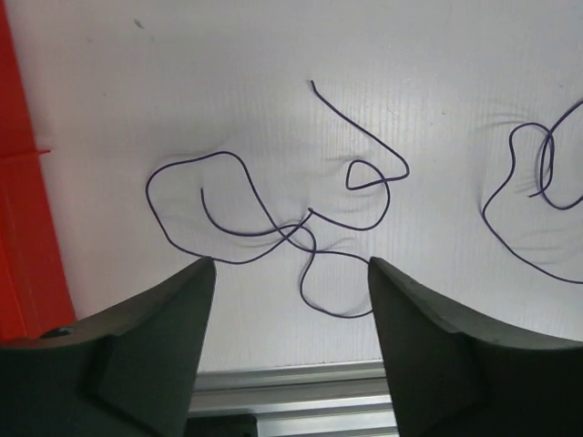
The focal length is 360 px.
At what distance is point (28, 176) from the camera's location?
231mm

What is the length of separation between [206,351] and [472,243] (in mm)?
241

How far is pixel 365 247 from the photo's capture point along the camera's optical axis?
28.0 centimetres

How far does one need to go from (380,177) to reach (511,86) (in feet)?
0.367

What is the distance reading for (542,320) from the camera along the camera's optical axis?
303 millimetres

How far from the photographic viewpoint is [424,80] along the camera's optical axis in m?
0.241

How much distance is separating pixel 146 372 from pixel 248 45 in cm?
21.7

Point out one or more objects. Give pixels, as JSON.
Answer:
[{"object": "loose purple cable", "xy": [296, 232]}]

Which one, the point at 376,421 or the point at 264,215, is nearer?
the point at 264,215

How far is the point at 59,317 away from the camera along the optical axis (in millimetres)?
256

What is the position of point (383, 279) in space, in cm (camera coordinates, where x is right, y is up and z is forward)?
(3.5, -1.8, 12.2)

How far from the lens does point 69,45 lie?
0.756 ft

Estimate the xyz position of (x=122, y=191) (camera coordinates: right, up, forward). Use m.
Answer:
(-0.116, 0.028, 0.261)

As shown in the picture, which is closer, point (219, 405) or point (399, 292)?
point (399, 292)

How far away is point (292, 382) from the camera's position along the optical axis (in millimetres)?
324

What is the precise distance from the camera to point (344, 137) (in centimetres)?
25.3

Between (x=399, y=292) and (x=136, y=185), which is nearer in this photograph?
(x=399, y=292)

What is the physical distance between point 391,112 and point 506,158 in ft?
0.317
